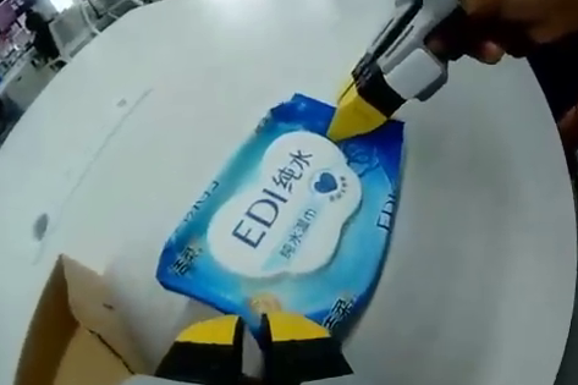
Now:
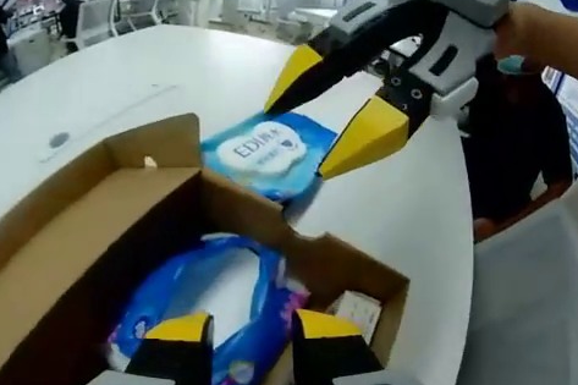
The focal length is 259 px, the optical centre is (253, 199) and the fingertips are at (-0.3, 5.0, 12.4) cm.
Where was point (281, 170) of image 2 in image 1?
[327, 257]
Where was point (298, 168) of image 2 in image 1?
[353, 233]
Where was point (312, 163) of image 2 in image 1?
[374, 213]
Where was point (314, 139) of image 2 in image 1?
[370, 154]
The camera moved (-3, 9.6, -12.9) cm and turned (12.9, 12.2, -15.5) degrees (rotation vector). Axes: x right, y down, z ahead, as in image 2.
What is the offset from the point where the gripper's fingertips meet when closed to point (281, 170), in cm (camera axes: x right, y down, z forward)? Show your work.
Same point in image 1: (327, 257)
Lens distortion: small
Without the rotation = (327, 257) rotated by (-12.9, -12.2, 15.5) degrees = (247, 331)
Disparity in y = 331 - 170 = 161 px
Pixels from centre = 331 - 199 = 132 px
Depth = (focal length * move down - pixels from centre * move ahead) / disparity = (259 * 9.6 - 132 * (-12.9)) / 161 = (2486.4 - (-1702.8)) / 161 = 4189.2 / 161 = 26.0 cm
Right of the camera = (x - centre x) * depth / focal length = (281 - 253) * 26.0 / 259 = 2.8 cm
Down from the camera = (y - centre y) * depth / focal length = (170 - 199) * 26.0 / 259 = -2.9 cm
From the fingertips = (right, down, depth) - fingertips = (2.8, -2.9, 26.0) - (-0.3, 5.0, 12.4) = (3.1, -7.9, 13.6) cm
Between the fingers? no
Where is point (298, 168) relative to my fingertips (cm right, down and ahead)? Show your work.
Same point in image 1: (353, 233)
Lens distortion: small
Without the rotation = (353, 233) rotated by (-12.9, -12.2, 15.5) degrees = (278, 310)
Disparity in y = 310 - 168 = 142 px
Pixels from centre = 310 - 199 = 111 px
Depth = (focal length * move down - pixels from centre * move ahead) / disparity = (259 * 9.6 - 111 * (-12.9)) / 142 = (2486.4 - (-1431.9)) / 142 = 3918.3 / 142 = 27.6 cm
Right of the camera = (x - centre x) * depth / focal length = (298 - 253) * 27.6 / 259 = 4.8 cm
Down from the camera = (y - centre y) * depth / focal length = (168 - 199) * 27.6 / 259 = -3.3 cm
From the fingertips = (right, down, depth) - fingertips = (4.8, -3.3, 27.6) - (-0.3, 5.0, 12.4) = (5.1, -8.3, 15.2) cm
Between the fingers? no
